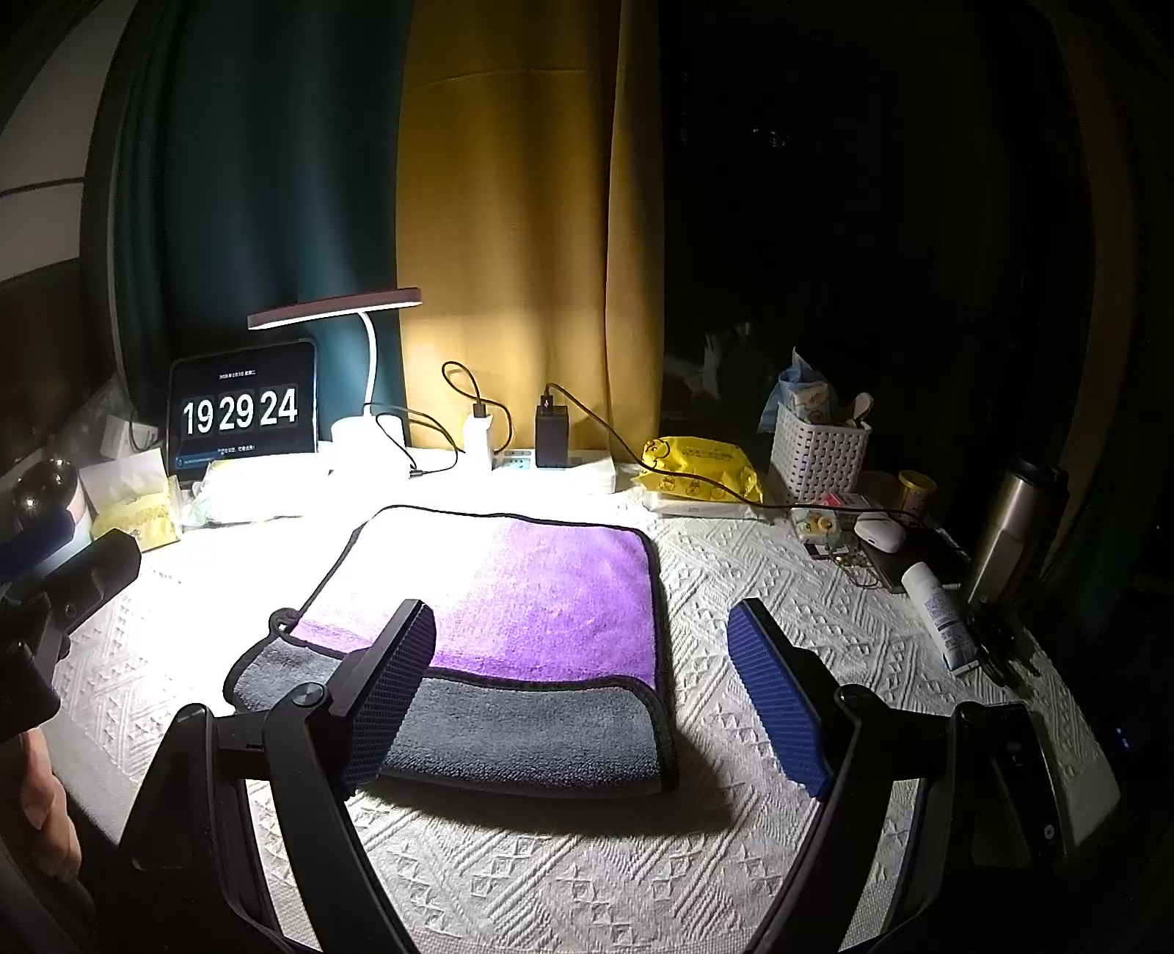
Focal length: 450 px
**Sliding the desk lamp straight sideways in the image until it meets the yellow pack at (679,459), which direction would it travel: right or left?**
Right

**Should a planner that only sees the right half of the picture be able to grasp the desk lamp?**
No

